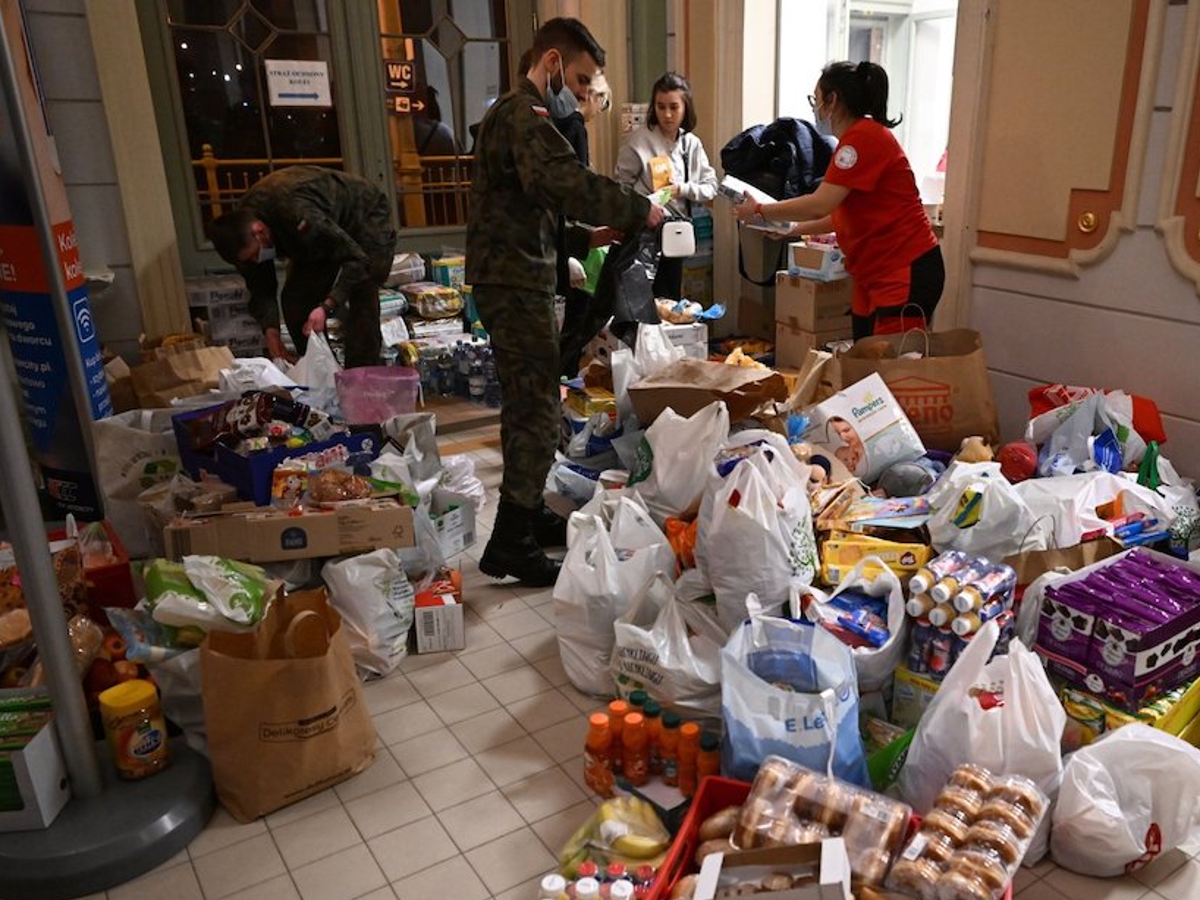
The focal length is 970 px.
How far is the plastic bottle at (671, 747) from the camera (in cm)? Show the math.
Edge pixels: (671, 712), (669, 783)
Real span ≈ 15.4 cm
Apparent span = √((671 − 669)² + (783 − 712)²) = 71 px
Depth = focal length × real span / apparent span = 970 × 15.4 / 71 = 210.4 cm
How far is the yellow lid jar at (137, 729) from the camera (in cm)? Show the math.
Edge pixels: (121, 682), (150, 775)
Real span ≈ 20.7 cm
Apparent span = √((150 − 121)² + (775 − 682)²) = 97 px
Depth = focal length × real span / apparent span = 970 × 20.7 / 97 = 207.0 cm
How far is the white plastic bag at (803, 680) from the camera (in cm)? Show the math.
Edge pixels: (751, 596), (750, 780)
Real span ≈ 36.6 cm
Apparent span = √((751 − 750)² + (780 − 596)²) = 184 px
Depth = focal length × real span / apparent span = 970 × 36.6 / 184 = 192.9 cm
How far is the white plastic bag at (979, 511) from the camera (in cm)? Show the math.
Edge pixels: (927, 530), (1043, 530)
Real span ≈ 29.4 cm
Apparent span = 1043 − 927 = 116 px
Depth = focal length × real span / apparent span = 970 × 29.4 / 116 = 245.8 cm
